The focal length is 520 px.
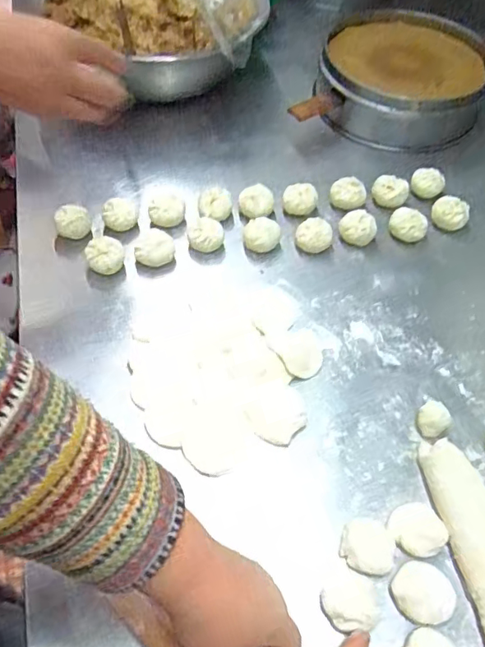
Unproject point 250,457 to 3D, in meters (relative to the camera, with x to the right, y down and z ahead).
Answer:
(0.007, 0.122, 0.474)

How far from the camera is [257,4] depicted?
70.8 centimetres

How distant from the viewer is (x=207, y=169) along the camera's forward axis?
70.6cm

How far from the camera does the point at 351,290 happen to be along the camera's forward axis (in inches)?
23.10

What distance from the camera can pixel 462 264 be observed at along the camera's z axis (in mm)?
614

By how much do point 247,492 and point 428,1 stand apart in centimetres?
101.2

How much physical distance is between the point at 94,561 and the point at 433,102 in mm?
660

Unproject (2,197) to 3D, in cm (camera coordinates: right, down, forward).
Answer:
(-36.5, -19.1, 79.4)

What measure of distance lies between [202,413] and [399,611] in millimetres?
227

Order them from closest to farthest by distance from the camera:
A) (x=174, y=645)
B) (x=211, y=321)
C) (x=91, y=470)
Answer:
(x=91, y=470) → (x=174, y=645) → (x=211, y=321)

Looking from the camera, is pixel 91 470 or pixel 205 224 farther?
pixel 205 224

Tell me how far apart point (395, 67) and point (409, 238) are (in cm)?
32.0

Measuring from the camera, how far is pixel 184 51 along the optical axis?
0.662m

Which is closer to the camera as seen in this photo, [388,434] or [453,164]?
[388,434]

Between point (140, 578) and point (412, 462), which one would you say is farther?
point (412, 462)

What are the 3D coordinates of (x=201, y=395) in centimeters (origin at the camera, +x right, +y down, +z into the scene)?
(-3.9, 6.9, 49.8)

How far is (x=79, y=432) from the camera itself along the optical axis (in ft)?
0.866

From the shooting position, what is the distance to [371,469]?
0.468 meters

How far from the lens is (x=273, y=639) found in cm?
33.5

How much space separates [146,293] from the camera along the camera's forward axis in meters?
0.578

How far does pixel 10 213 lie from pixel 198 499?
587 millimetres

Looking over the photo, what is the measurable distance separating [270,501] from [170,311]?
8.75 inches

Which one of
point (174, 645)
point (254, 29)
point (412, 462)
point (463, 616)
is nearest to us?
point (174, 645)
